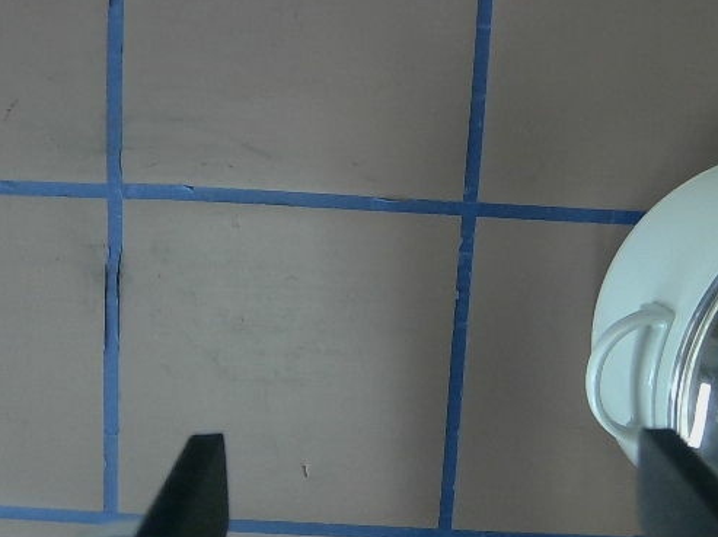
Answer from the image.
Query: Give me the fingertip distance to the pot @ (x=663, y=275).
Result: Around 253 millimeters
